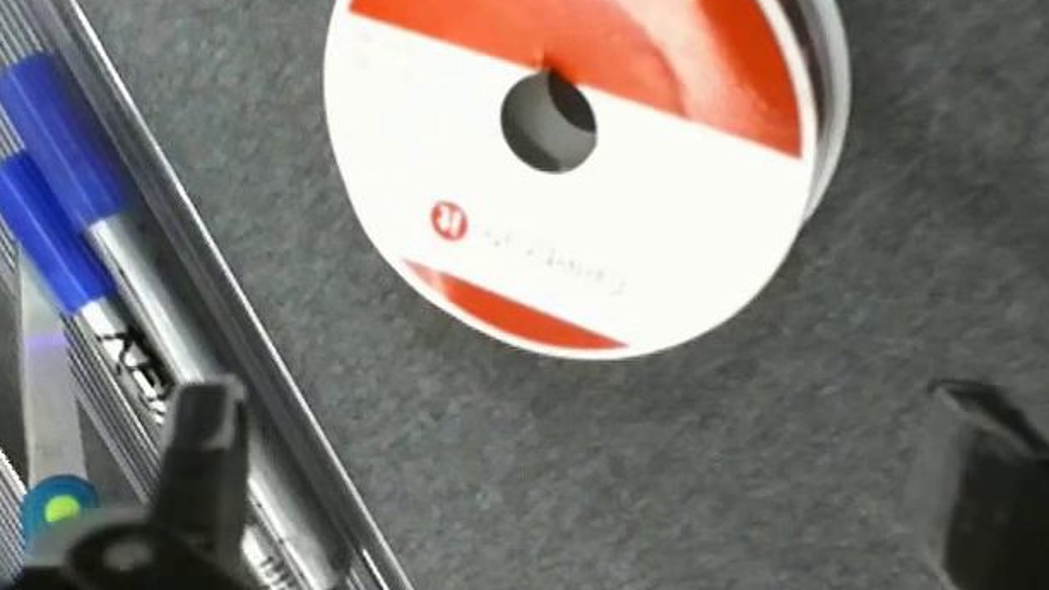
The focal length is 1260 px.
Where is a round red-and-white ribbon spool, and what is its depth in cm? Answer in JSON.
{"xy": [627, 158], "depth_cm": 23.5}
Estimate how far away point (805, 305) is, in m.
0.26
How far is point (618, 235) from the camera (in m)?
0.24
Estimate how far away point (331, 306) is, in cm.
33.0
